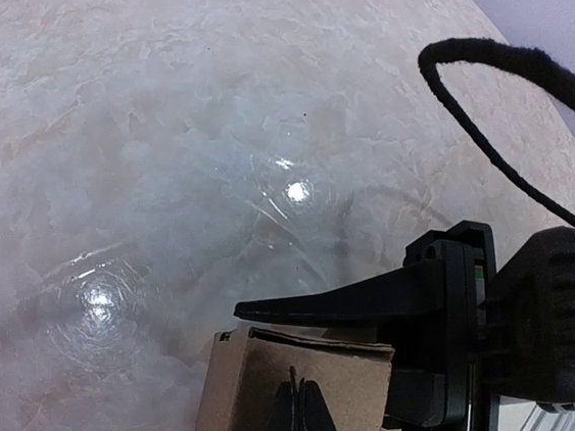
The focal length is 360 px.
Question: If I'm looking through this camera, how far away is the box panel located at (236, 389)? Use m. A rough figure will do.
Answer: 0.10

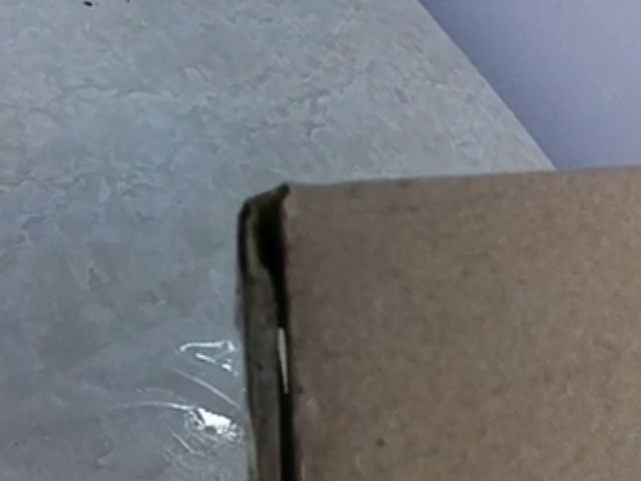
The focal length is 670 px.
Question: If I'm looking through this camera, how far away is the paper box located at (590, 402)? Use m. A rough figure will do.
Answer: 0.05

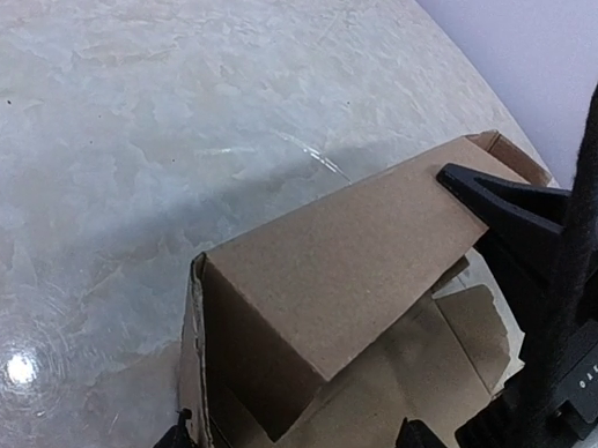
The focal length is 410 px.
Question: If I'm looking through this camera, how far away is the surface at (266, 187)? Use m. A rough figure will do.
Answer: 0.25

